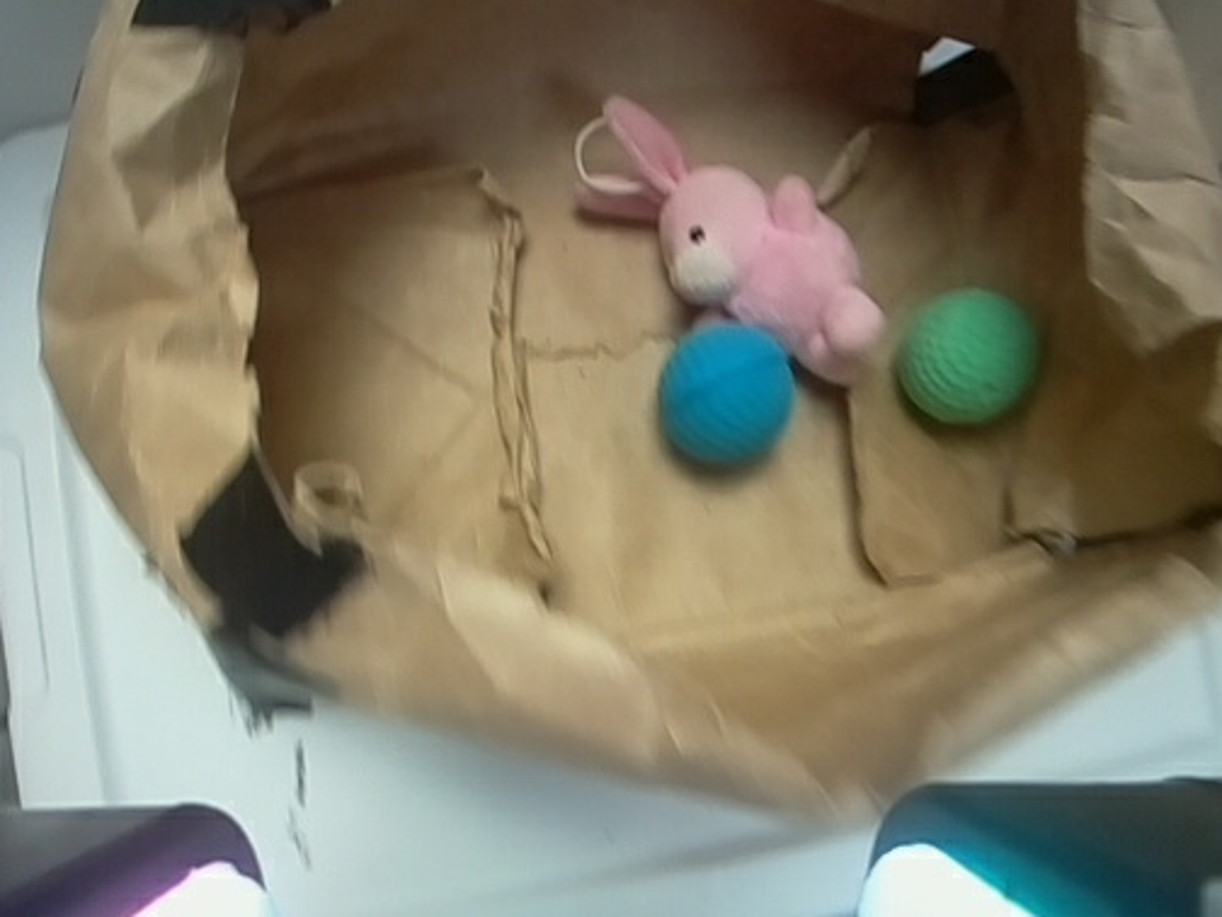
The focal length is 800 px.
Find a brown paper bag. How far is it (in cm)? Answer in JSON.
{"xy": [355, 362], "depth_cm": 25.0}
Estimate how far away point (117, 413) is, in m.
0.141
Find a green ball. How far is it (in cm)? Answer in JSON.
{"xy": [968, 348], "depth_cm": 22.6}
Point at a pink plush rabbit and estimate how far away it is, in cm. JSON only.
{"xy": [764, 258], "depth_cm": 23.0}
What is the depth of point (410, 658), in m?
0.135
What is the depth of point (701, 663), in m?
0.244
